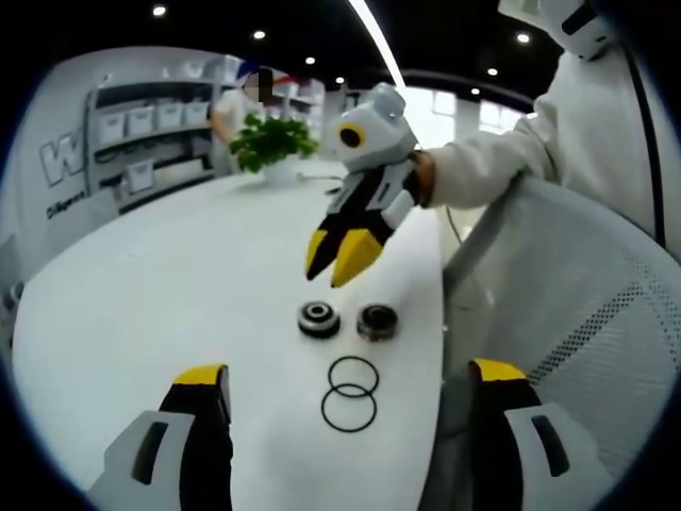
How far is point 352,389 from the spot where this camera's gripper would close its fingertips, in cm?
7.0

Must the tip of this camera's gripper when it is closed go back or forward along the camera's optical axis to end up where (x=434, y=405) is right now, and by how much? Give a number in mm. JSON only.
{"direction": "forward", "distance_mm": 35}

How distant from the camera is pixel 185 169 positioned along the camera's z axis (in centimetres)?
185.9

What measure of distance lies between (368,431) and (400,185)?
0.20m

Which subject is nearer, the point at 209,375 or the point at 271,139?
the point at 209,375

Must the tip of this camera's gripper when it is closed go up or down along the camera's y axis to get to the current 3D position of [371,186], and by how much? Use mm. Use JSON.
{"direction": "up", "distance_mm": 135}

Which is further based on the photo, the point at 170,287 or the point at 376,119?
the point at 170,287

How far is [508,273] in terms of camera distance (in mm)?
214

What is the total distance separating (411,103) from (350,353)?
514.3cm

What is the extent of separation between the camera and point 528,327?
14.9cm

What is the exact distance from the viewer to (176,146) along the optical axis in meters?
1.78

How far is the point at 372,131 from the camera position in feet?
0.59

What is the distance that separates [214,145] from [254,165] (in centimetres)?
163.6

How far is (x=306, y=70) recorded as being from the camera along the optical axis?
3133 mm

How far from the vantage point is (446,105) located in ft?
11.77

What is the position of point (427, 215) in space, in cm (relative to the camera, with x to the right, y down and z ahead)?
(21.9, -12.4, 57.4)

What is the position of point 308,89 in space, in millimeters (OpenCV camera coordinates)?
(-682, -3108, 3202)

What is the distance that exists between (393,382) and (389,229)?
132mm

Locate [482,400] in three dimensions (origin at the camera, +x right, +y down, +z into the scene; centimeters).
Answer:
(5.3, 5.4, 6.4)

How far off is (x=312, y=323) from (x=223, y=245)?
0.906ft

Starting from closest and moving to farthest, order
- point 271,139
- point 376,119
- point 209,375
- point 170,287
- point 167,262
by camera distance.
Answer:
point 209,375 → point 376,119 → point 170,287 → point 167,262 → point 271,139

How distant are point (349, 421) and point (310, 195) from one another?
2.180 ft

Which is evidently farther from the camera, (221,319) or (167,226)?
(167,226)

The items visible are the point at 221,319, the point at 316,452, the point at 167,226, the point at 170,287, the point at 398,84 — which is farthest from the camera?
the point at 398,84

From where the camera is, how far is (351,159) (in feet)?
0.71

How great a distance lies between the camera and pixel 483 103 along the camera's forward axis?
325.7cm

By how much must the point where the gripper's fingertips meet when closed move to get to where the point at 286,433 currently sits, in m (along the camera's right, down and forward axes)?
(-0.047, 0.068, 0.012)
